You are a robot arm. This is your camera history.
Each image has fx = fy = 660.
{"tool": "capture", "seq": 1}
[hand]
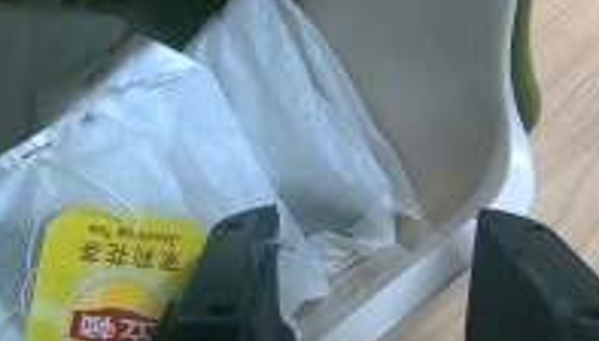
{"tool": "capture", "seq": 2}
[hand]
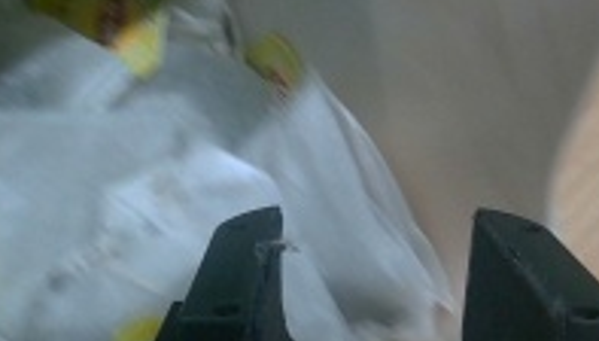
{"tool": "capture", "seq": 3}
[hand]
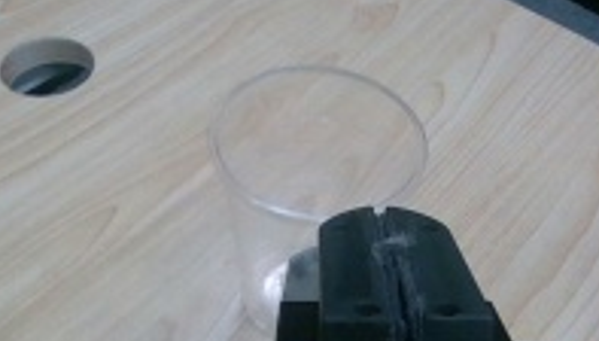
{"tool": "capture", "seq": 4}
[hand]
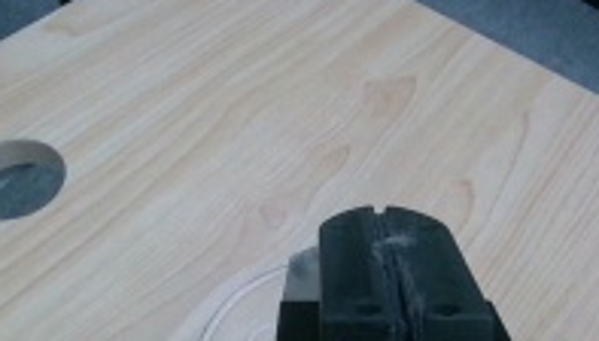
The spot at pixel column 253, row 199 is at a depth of 316 millimetres.
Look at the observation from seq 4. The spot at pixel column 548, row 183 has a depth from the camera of 331 millimetres.
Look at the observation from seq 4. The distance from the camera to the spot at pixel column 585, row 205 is 323 millimetres.
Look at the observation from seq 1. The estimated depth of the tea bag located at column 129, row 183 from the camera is 115 millimetres.
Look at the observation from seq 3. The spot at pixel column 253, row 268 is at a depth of 234 millimetres.
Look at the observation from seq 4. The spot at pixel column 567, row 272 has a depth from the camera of 296 millimetres.
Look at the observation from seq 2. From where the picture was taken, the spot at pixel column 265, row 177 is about 127 millimetres away.
